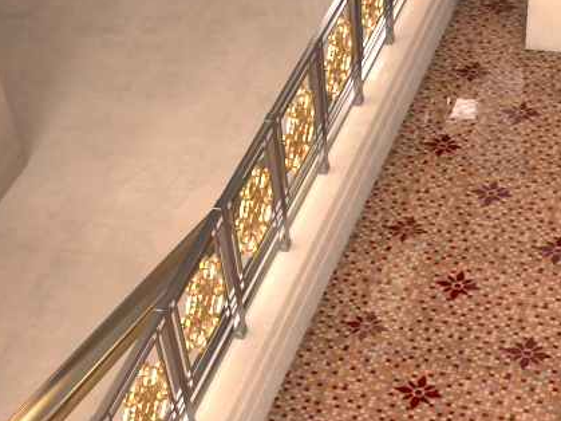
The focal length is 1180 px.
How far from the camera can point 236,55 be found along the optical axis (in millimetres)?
11438

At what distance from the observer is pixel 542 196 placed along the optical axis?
4.66m

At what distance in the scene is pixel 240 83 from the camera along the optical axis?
1106 cm

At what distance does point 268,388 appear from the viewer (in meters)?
3.89

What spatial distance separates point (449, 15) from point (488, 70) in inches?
17.5

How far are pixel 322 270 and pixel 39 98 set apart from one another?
744 cm

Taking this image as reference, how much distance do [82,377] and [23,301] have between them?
19.2 feet

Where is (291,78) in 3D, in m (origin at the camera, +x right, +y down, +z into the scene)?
(0.03, -0.42, 4.01)

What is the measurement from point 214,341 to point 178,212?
612 centimetres

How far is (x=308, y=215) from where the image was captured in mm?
4308

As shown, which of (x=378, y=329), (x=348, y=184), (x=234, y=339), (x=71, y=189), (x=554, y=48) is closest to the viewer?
(x=234, y=339)

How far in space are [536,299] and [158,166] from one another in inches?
250

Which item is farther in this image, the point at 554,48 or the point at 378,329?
the point at 554,48

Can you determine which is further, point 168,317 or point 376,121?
point 376,121

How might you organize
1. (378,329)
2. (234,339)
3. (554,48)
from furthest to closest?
1. (554,48)
2. (378,329)
3. (234,339)

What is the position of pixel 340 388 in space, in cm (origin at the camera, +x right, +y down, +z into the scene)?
(21, 60, 398)

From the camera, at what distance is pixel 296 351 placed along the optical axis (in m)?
4.13

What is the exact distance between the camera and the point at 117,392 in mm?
2983

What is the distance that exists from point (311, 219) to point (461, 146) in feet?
3.13

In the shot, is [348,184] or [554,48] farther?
[554,48]

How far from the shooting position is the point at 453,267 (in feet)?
14.4

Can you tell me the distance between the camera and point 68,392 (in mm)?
3308

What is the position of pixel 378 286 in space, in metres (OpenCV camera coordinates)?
(0.36, 0.28, 4.36)
